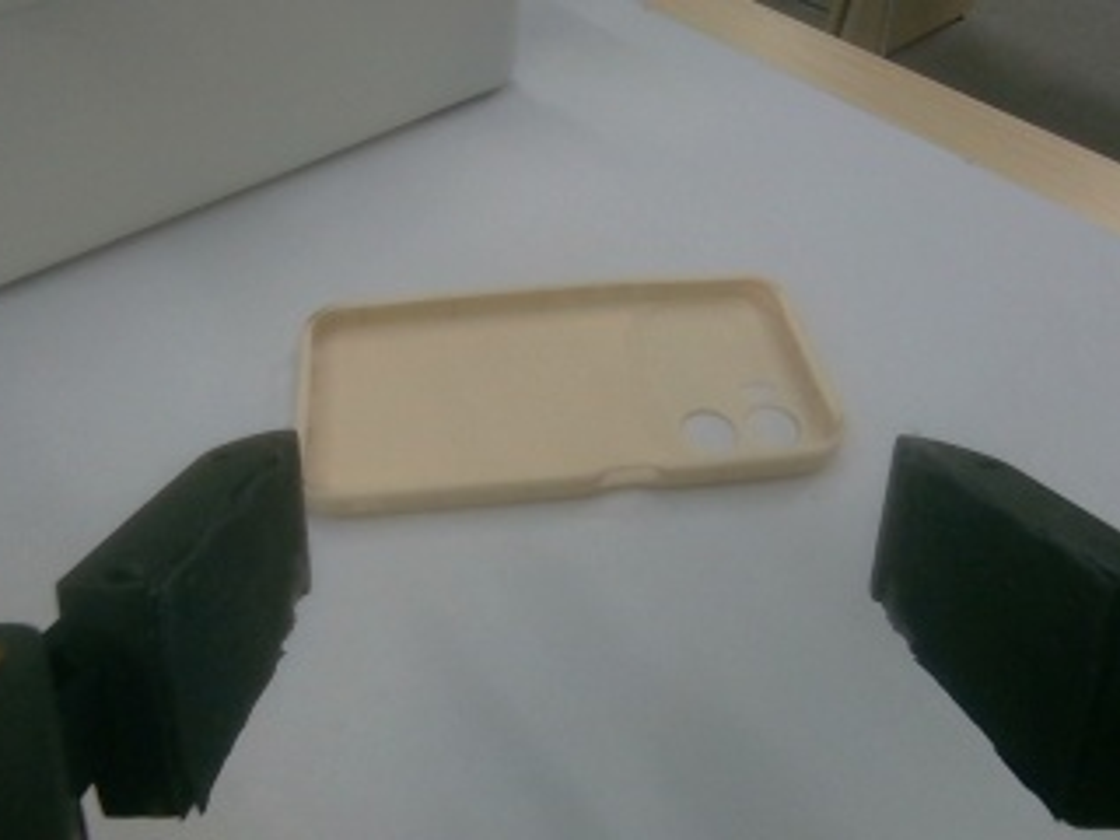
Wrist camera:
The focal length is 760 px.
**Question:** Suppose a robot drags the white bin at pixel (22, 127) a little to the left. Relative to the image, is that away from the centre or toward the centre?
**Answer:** away from the centre

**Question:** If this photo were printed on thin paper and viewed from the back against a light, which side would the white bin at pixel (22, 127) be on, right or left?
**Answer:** right

